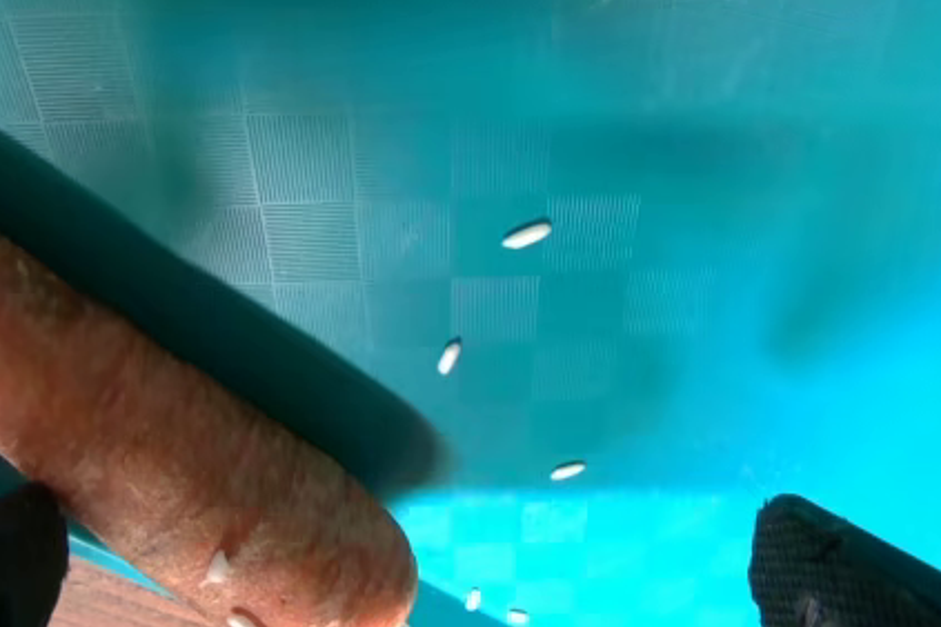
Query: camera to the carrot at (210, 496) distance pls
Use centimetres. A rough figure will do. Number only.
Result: 10
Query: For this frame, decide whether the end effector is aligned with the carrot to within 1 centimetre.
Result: No.
